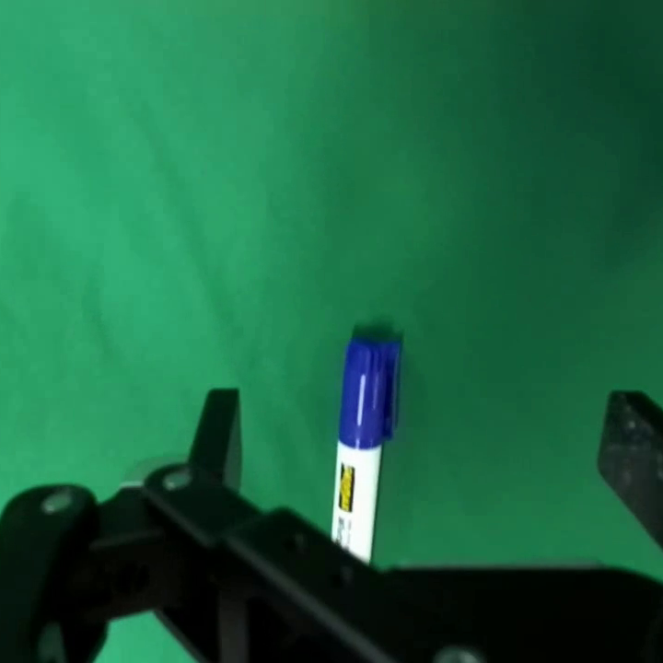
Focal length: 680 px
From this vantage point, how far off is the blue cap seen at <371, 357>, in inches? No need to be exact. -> 9 inches.
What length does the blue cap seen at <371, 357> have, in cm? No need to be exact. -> 4 centimeters.
